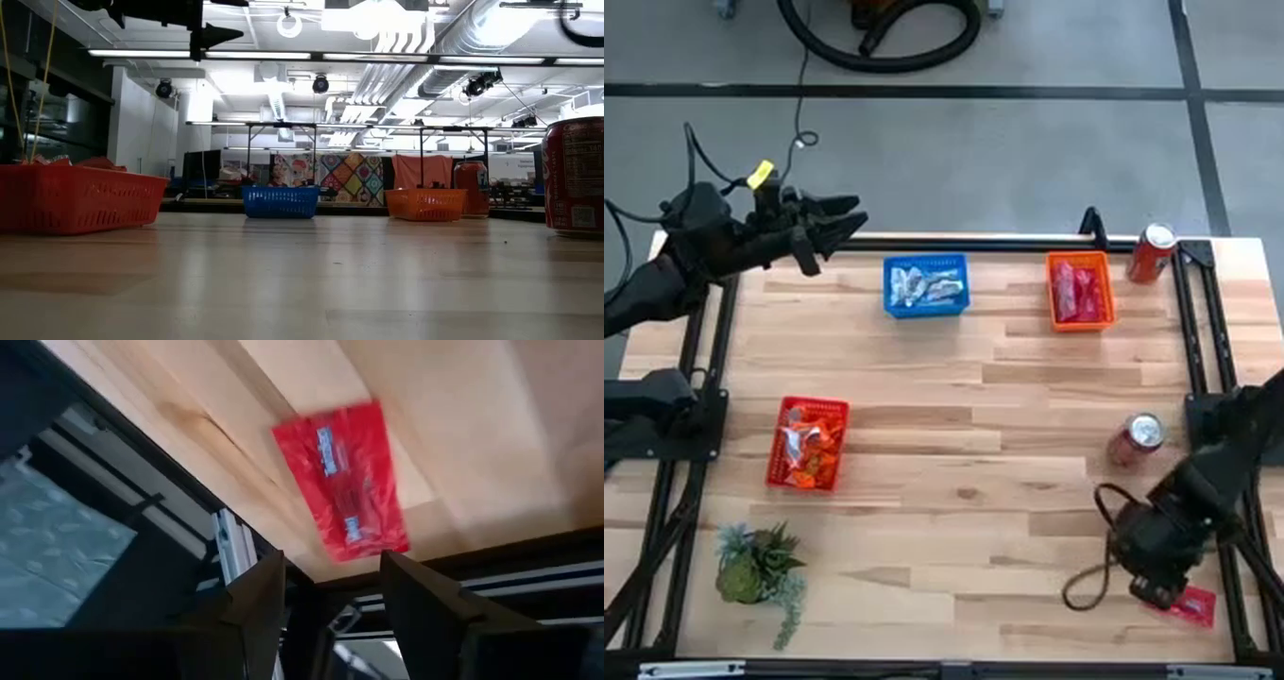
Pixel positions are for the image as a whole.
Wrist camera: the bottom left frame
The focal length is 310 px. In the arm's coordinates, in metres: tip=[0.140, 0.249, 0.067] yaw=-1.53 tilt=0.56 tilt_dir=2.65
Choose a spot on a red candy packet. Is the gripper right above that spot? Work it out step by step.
Red candy packet: at (342, 480)
Spot straight below the gripper: (370, 455)
Offset right in the picture ≈ -0.012 m
Offset up in the picture ≈ -0.017 m
Picture right, in the arm's axes = (cos(yaw), sin(yaw)) = (cos(-1.53), sin(-1.53)) = (0.041, -0.999)
Picture up, in the arm's axes = (-sin(yaw), cos(yaw)) = (0.999, 0.041)
Move = offset right * picture right + offset up * picture up = -0.012 * (0.041, -0.999) + (-0.017) * (0.999, 0.041) = (-0.017, 0.011) m
Goal = tip + move = (0.140, 0.249) + (-0.017, 0.011) = (0.123, 0.260) m
Distance to move = sqrt((-0.017)^2 + 0.011^2) = 0.02025 m
Lined up (within 0.02 m)? 0.02025 >= 0.02, so no
